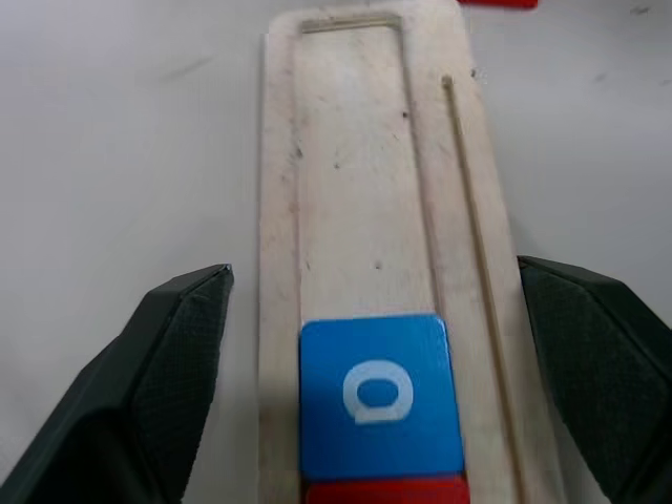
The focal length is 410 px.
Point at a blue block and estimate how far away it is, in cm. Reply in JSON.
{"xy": [379, 408], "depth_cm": 8.6}
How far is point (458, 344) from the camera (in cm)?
9.4
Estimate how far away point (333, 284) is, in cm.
10.3
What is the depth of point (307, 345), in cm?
9.3
